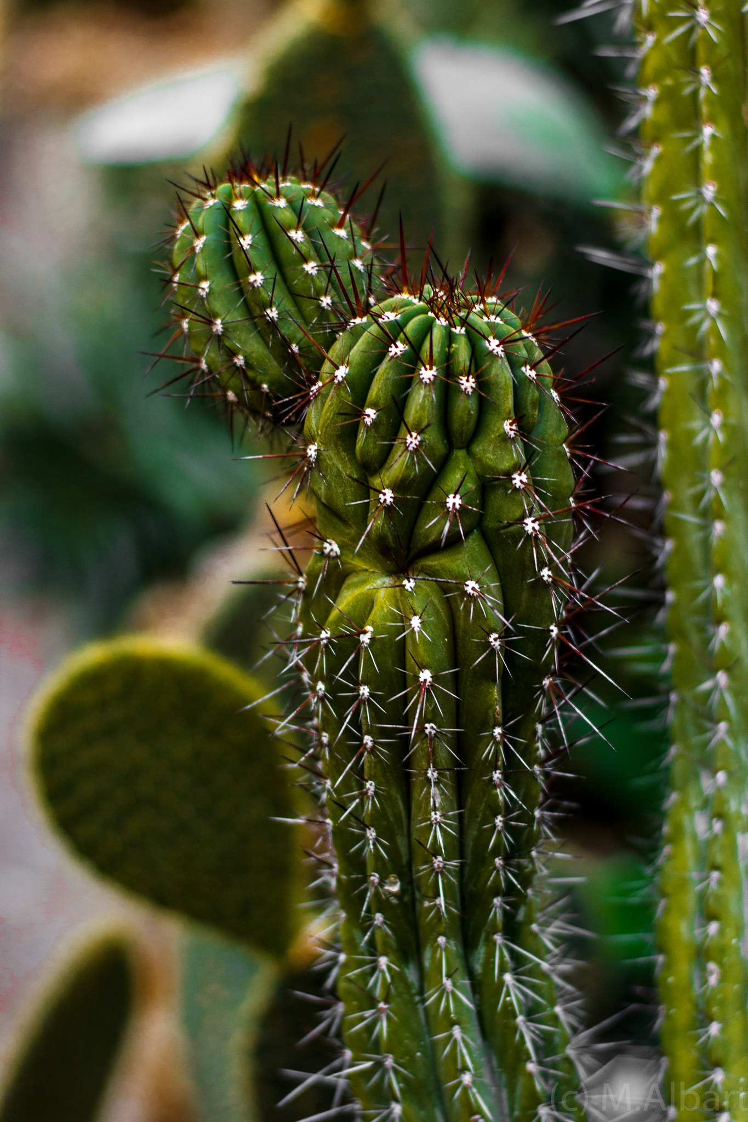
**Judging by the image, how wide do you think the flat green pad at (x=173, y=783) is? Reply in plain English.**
The breadth of the flat green pad at (x=173, y=783) is about 10.6 centimetres.

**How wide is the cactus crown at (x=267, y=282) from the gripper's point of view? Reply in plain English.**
To fit around the cactus crown at (x=267, y=282), the fingers should spread 6.2 centimetres.

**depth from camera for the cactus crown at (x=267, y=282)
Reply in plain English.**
The depth of the cactus crown at (x=267, y=282) is 40.0 centimetres.

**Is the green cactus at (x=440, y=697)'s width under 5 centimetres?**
no

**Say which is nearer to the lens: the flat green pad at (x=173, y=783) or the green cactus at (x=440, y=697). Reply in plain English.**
Of the green cactus at (x=440, y=697) and the flat green pad at (x=173, y=783), the one nearer the lens is the green cactus.

